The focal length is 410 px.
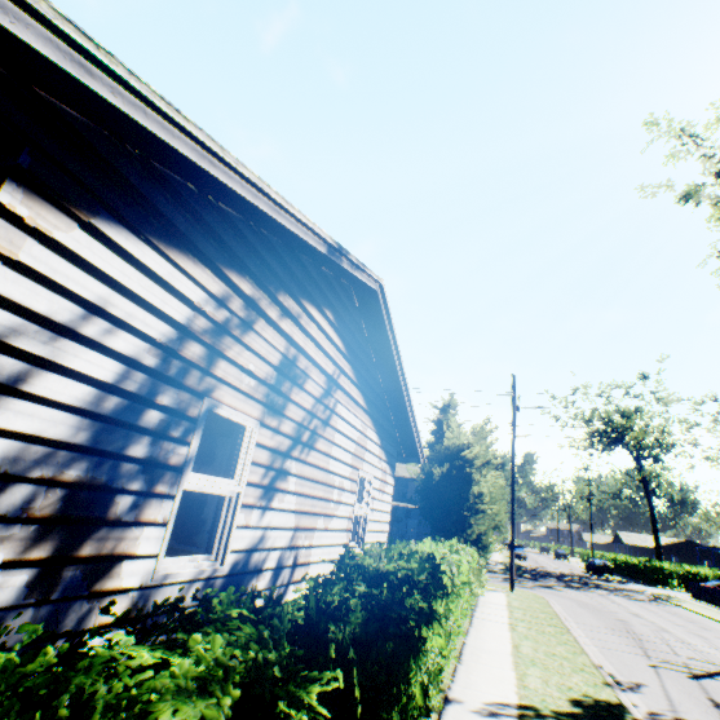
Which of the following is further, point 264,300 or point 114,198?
point 264,300

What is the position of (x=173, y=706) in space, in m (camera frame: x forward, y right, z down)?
(1.51, -0.66, 1.24)

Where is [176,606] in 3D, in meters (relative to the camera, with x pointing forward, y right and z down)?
(2.59, -1.12, 1.51)

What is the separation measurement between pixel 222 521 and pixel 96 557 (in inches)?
65.4

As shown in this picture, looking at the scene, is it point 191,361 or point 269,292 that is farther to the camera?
point 269,292

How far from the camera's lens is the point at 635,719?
23.0 feet

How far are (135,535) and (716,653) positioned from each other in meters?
19.2

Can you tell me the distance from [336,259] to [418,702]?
5.30m

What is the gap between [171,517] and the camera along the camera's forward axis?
12.0 ft

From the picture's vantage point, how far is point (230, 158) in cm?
334

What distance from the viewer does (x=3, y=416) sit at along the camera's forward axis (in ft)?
8.02

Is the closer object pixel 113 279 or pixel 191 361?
pixel 113 279

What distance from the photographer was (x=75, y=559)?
287 cm

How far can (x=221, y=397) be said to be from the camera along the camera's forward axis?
4.27 metres

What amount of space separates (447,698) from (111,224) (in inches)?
328

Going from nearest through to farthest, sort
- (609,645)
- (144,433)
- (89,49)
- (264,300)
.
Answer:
(89,49) < (144,433) < (264,300) < (609,645)

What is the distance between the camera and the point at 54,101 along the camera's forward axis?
8.72ft

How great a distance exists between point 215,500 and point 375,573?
8.31 meters

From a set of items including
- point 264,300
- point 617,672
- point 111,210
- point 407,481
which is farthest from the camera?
point 407,481

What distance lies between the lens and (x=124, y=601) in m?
3.25

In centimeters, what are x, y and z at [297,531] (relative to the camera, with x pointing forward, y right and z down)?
(594, -87, 244)

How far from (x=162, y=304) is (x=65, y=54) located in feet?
5.70

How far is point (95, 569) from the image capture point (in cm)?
301
